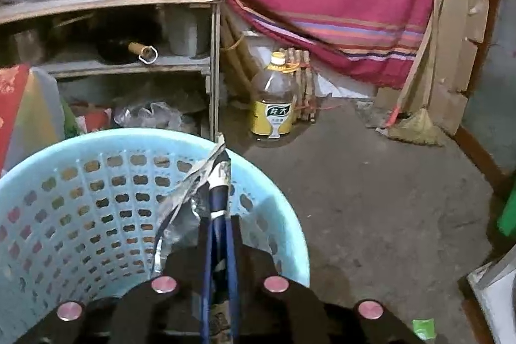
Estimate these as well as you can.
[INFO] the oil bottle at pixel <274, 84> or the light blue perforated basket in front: the light blue perforated basket
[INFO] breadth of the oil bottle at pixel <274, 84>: 0.143 metres
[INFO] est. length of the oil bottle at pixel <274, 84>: 0.308 metres
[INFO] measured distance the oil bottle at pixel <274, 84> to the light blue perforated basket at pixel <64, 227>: 0.862 metres
